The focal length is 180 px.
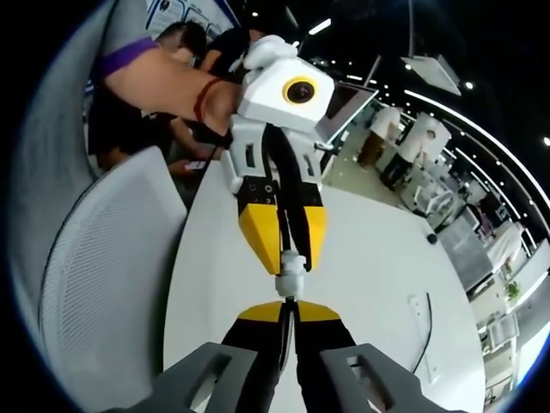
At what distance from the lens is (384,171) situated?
3400 mm

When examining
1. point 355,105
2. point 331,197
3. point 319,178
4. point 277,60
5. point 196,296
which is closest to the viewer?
point 277,60

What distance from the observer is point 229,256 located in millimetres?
325

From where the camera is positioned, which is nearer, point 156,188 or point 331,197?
point 156,188

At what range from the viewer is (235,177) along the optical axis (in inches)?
4.83

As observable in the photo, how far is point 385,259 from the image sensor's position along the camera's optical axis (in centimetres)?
47.3

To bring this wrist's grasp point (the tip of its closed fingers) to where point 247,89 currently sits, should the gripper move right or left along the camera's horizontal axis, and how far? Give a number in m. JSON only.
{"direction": "left", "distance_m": 0.031}

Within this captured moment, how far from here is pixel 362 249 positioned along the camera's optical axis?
0.47 metres

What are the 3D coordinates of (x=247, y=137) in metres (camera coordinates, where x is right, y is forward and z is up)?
(-0.029, 0.138, 0.062)

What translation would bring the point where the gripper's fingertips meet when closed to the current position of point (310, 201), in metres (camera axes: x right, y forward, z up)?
(0.018, 0.015, 0.071)

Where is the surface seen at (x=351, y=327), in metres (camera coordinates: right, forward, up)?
(0.137, 0.292, -0.224)

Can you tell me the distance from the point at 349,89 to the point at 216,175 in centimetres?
55.7

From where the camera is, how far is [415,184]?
2.73 m

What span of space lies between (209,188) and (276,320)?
16.35 inches

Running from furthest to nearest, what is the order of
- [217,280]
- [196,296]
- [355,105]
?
[355,105]
[217,280]
[196,296]

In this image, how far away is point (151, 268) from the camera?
0.24 meters

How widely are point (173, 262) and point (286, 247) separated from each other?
0.911ft

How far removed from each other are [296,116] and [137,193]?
25.1cm

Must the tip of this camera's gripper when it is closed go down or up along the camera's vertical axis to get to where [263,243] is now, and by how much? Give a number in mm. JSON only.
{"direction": "up", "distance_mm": 43}

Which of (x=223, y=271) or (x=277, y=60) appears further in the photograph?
(x=223, y=271)

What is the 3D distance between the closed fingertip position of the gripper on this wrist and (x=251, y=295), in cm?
18.6

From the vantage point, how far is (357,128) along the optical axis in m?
4.75

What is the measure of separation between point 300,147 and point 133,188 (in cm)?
24.6

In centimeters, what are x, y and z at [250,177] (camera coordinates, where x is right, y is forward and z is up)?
(-2.2, 12.4, 2.5)

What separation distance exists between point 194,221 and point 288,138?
0.923 ft

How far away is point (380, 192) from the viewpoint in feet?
9.85

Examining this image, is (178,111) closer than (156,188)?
Yes
